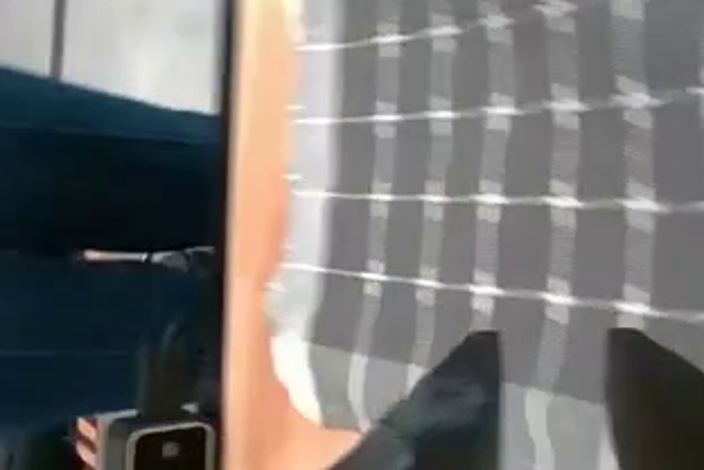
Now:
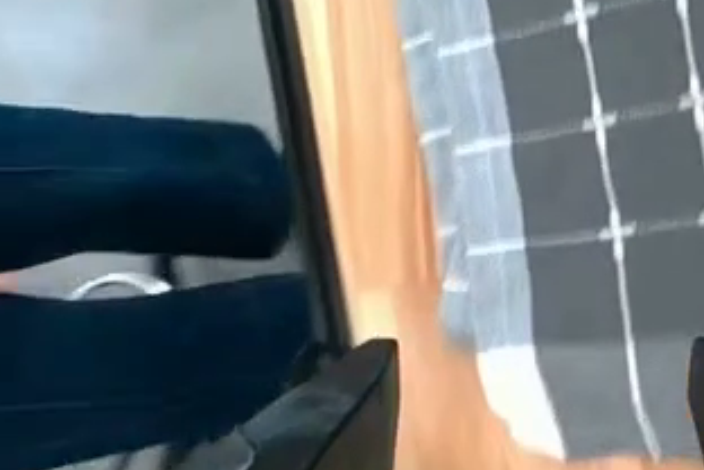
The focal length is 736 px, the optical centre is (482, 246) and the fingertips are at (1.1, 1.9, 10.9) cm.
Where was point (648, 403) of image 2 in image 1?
[365, 398]
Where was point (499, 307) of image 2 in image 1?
[299, 310]
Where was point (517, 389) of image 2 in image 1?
[295, 369]
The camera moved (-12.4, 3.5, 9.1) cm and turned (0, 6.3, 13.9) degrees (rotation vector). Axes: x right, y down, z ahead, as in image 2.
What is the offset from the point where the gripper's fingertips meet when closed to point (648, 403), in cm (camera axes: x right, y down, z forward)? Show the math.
Same point in image 1: (365, 398)
Lens distortion: small
Corrected for the turn = (365, 398) rotated by (0, -6.3, -13.9) degrees = (322, 435)
Disparity in x = 322 - 648 = -326 px
Pixels from centre = 322 - 482 = -160 px
Depth = (focal length * move right - pixels from centre * move ahead) / disparity = (736 * (-12.4) - (-160) * 9.1) / (-326) = (-9126.4 - (-1456)) / (-326) = -7670.4 / (-326) = 23.5 cm
Right of the camera = (x - centre x) * depth / focal length = (648 - 482) * 23.5 / 736 = 5.3 cm
Down from the camera = (y - centre y) * depth / focal length = (403 - 246) * 23.5 / 736 = 5.0 cm
From the fingertips = (right, down, depth) - fingertips = (5.3, 5.0, 23.5) - (1.1, 1.9, 10.9) = (4.2, 3.1, 12.6) cm
Is that point where the fingertips would close? no
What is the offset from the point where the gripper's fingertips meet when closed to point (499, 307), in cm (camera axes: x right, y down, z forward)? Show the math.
Same point in image 1: (299, 310)
Lens distortion: small
Corrected for the turn = (299, 310) rotated by (0, -6.3, -13.9) degrees = (233, 366)
Disparity in x = 233 - 499 = -266 px
Pixels from centre = 233 - 482 = -249 px
Depth = (focal length * move right - pixels from centre * move ahead) / disparity = (736 * (-12.4) - (-249) * 9.1) / (-266) = (-9126.4 - (-2265.9)) / (-266) = -6860.5 / (-266) = 25.8 cm
Right of the camera = (x - centre x) * depth / focal length = (499 - 482) * 25.8 / 736 = 0.6 cm
Down from the camera = (y - centre y) * depth / focal length = (307 - 246) * 25.8 / 736 = 2.1 cm
From the fingertips = (right, down, depth) - fingertips = (0.6, 2.1, 25.8) - (1.1, 1.9, 10.9) = (-0.5, 0.2, 14.9) cm
Is that point where the fingertips would close? no
